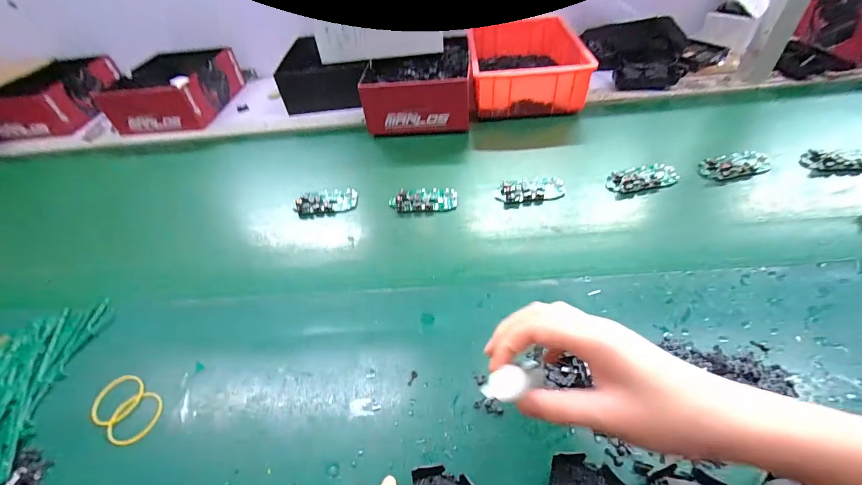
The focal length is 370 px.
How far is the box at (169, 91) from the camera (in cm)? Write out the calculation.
Edge pixels: (93, 100), (244, 85)
Physical size ≈ 33.5 cm
Size in the image = √((244 - 93)² + (100 - 85)²) = 152 px
Distance = focal length × physical size / size in the image = 370 × 33.5 / 152 = 81.5 cm
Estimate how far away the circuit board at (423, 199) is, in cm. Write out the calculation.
Edge pixels: (388, 202), (458, 199)
Physical size ≈ 10.3 cm
Size in the image = √((458 - 388)² + (202 - 199)²) = 70 px
Distance = focal length × physical size / size in the image = 370 × 10.3 / 70 = 54.4 cm
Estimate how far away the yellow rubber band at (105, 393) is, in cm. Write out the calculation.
Edge pixels: (90, 417), (142, 380)
Physical size ≈ 6.5 cm
Size in the image = √((142 - 90)² + (417 - 380)²) = 64 px
Distance = focal length × physical size / size in the image = 370 × 6.5 / 64 = 37.6 cm
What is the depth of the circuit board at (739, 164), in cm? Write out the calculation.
Edge pixels: (698, 173), (770, 159)
Physical size ≈ 10.6 cm
Size in the image = √((770 - 698)² + (173 - 159)²) = 73 px
Distance = focal length × physical size / size in the image = 370 × 10.6 / 73 = 53.7 cm
